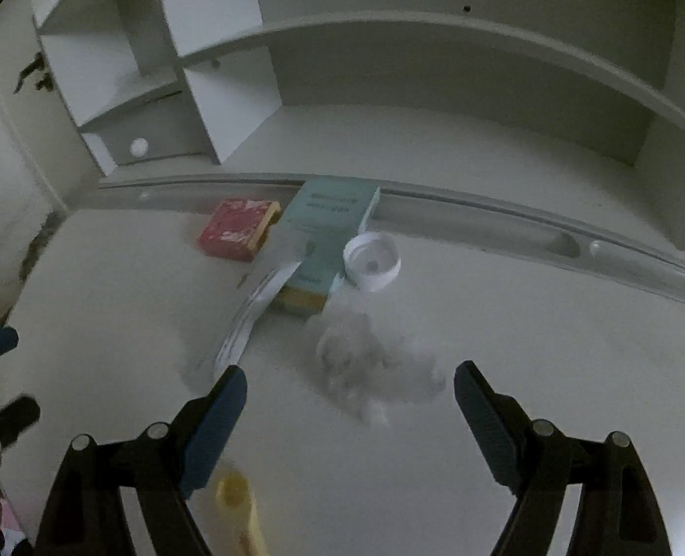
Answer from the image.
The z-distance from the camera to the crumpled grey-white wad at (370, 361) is 14.1 cm.
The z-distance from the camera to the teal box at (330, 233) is 17.4 cm.
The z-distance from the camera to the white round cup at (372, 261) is 16.0 cm.
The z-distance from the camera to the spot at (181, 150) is 28.6 cm.
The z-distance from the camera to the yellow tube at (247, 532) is 9.1 cm.
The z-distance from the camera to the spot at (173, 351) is 15.6 cm.
